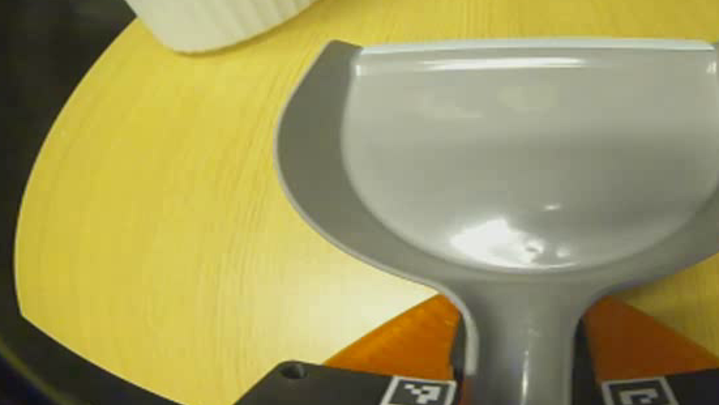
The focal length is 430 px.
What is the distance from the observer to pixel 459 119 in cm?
17.6

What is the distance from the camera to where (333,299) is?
165mm

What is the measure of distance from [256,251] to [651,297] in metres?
0.167

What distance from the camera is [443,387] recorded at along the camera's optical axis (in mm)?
80

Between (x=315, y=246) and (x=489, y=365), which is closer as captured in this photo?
(x=489, y=365)

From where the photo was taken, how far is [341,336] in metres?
0.157

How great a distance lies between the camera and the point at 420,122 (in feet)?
0.601

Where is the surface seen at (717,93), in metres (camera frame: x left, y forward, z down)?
(-0.153, 0.126, -0.052)

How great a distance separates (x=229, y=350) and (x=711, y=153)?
22.6cm

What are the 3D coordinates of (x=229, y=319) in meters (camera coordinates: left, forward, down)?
(0.062, 0.174, 0.058)

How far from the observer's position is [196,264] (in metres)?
0.193

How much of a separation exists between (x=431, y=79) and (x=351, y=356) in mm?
144

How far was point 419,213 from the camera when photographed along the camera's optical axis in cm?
16.8

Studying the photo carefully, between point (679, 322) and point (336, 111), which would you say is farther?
point (336, 111)

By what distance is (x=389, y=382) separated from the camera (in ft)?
0.277

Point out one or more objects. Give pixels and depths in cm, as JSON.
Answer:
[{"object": "dustpan", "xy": [534, 158], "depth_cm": 15.7}]

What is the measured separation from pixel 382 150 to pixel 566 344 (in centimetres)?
12.1

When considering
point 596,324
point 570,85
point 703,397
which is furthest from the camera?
point 570,85
